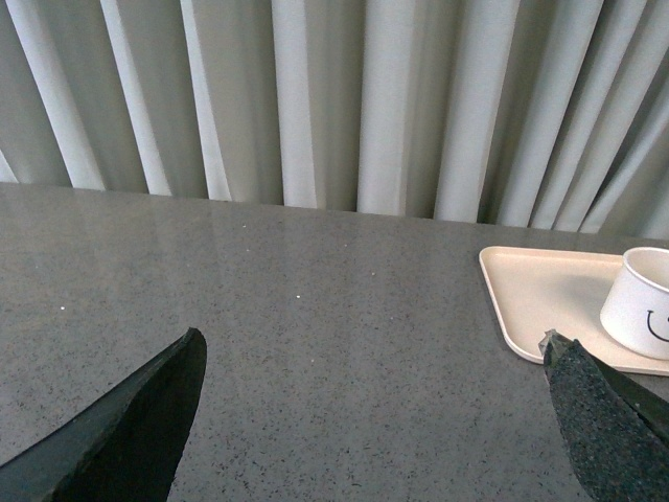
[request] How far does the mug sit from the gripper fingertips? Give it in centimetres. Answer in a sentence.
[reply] The distance separating the mug from the fingertips is 41.1 centimetres.
